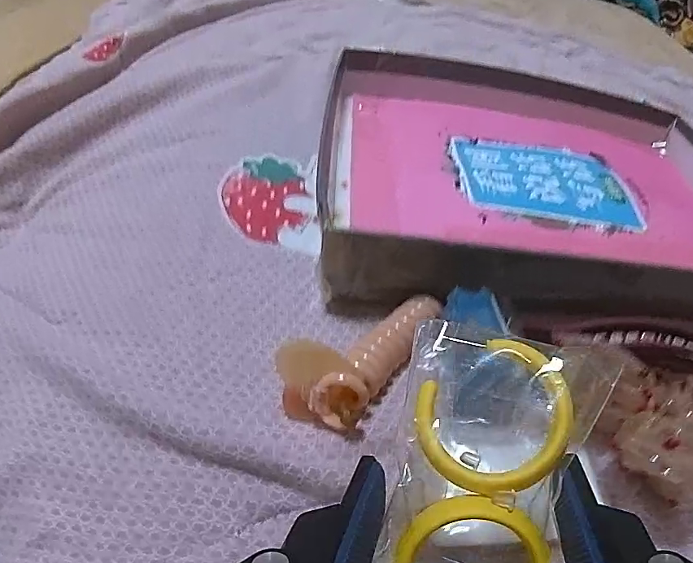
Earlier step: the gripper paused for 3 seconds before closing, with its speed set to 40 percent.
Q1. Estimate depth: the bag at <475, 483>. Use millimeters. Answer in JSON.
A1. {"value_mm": 94}

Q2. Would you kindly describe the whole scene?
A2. A gripper with dark jaws is at the bottom of the view, with a clear plastic packet holding yellow curved pieces between them. Beyond it, a shallow open box with a pink inside and a blue label rests on pale pinkish fabric with strawberry designs. A peach-coloured coiled item and a few other small objects lie near the box.

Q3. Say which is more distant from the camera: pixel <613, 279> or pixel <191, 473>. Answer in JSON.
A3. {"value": "pixel <613, 279>"}

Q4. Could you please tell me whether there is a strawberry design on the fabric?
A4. Yes, there is a strawberry design on the fabric.

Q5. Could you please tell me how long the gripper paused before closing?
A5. 3 seconds

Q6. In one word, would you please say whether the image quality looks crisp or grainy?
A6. Grainy

